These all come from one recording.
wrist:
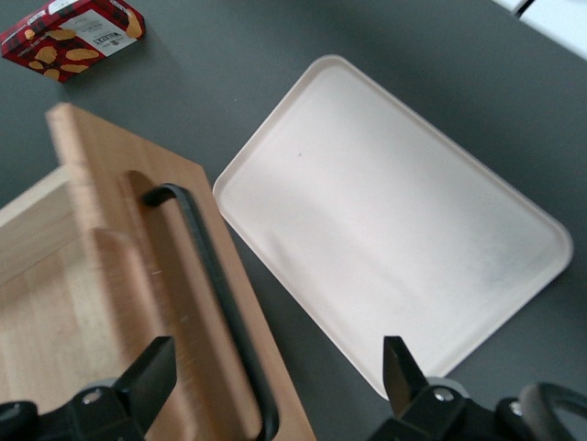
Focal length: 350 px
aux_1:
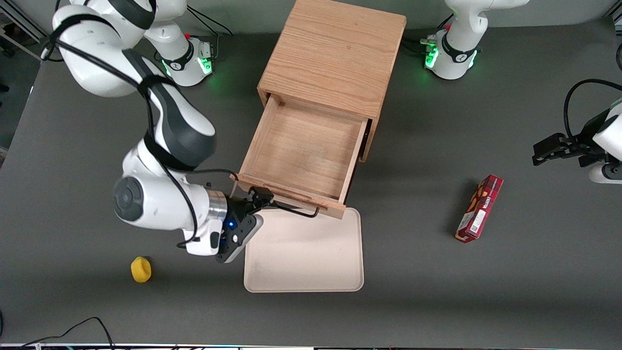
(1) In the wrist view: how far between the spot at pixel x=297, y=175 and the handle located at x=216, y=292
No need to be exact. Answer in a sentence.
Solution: It's about 29 cm.
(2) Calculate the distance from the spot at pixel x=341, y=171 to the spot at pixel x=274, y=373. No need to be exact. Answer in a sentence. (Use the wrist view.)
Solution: It's about 28 cm.
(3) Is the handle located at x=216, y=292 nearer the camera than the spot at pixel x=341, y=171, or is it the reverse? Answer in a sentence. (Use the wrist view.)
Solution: It's the handle located at x=216, y=292.
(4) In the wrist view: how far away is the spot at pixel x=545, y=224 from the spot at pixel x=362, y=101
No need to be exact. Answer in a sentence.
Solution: I'd say 25 cm.
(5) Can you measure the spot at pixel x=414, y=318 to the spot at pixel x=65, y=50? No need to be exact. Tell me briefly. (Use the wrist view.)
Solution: 69 cm or so.
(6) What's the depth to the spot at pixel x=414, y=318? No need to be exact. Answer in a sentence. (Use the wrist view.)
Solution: It's about 41 cm away.
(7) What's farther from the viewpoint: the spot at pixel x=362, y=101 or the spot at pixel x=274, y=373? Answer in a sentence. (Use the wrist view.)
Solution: It's the spot at pixel x=362, y=101.
